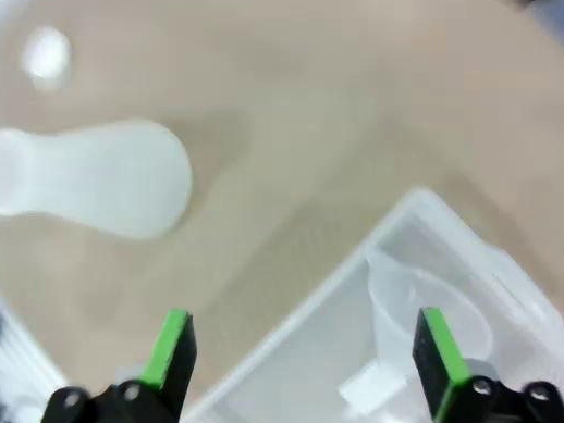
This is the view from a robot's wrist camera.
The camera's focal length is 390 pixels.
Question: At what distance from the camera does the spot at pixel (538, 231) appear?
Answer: 28.4 cm

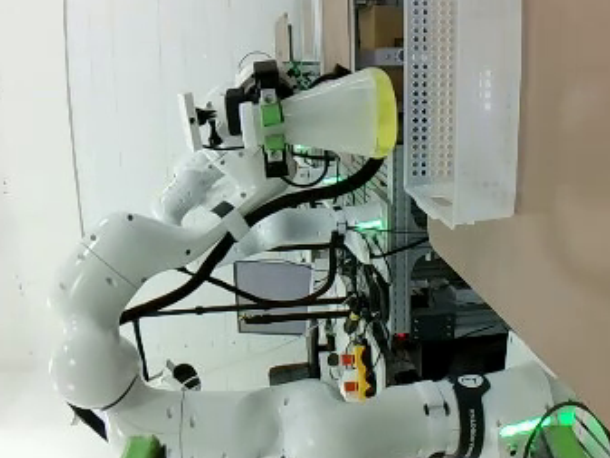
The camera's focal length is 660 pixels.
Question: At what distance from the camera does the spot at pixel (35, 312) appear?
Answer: 484.8 cm

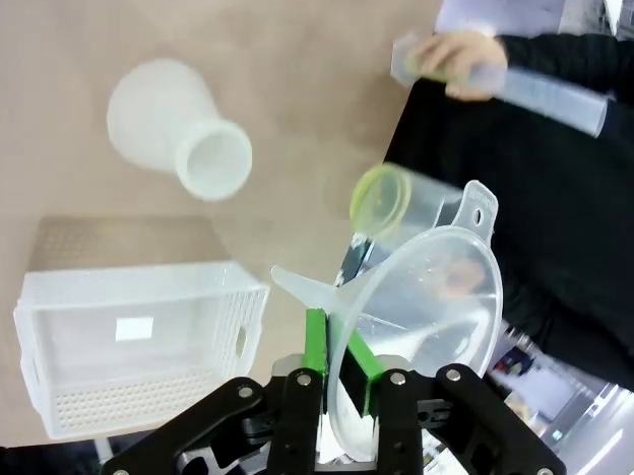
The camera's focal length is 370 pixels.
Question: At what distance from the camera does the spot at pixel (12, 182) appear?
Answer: 25.9 cm

